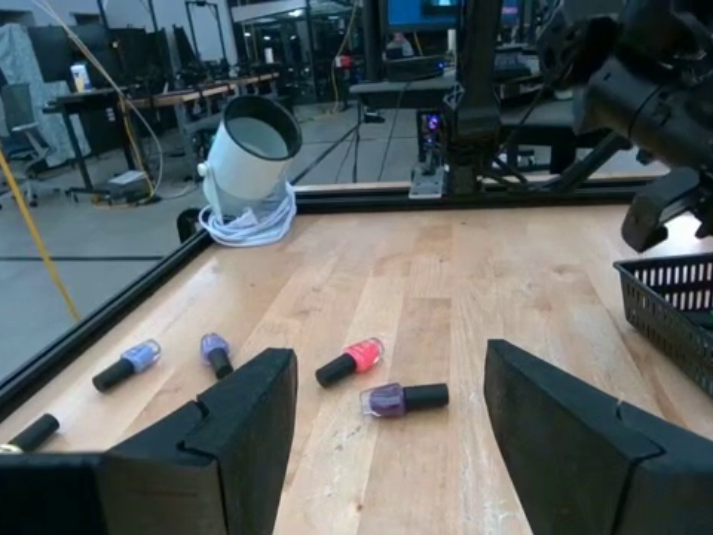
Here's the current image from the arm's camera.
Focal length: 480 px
Estimate the distance that separates the surface at (134, 326) and the surface at (391, 451). Measure in millimetres. Answer: 331 millimetres
Is the surface at (72, 97) further away from the camera than the surface at (391, 451)? (yes/no) Answer: Yes
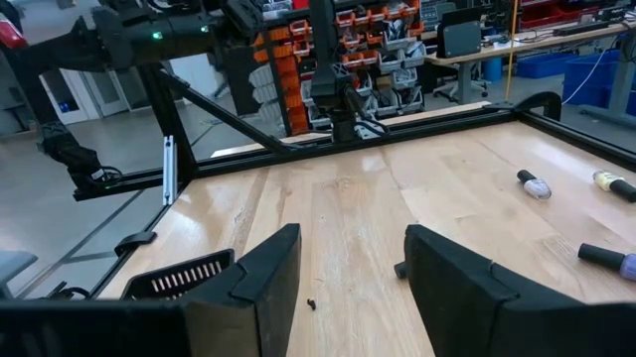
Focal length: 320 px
Estimate the distance that separates the surface at (266, 151) and the surface at (187, 164). Measure in millimetres. Answer: 178 millimetres
Is the surface at (442, 125) further away from the camera than the surface at (506, 229)? (yes/no) Answer: Yes
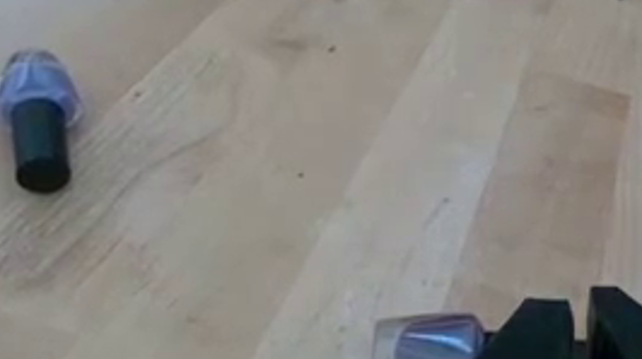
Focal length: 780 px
Estimate the distance that separates the surface at (208, 285) and the surface at (481, 165). Measure in millimetres. Answer: 111 millimetres
Is the surface at (208, 285) further away from the camera than the surface at (481, 165)? (yes/no) Answer: No
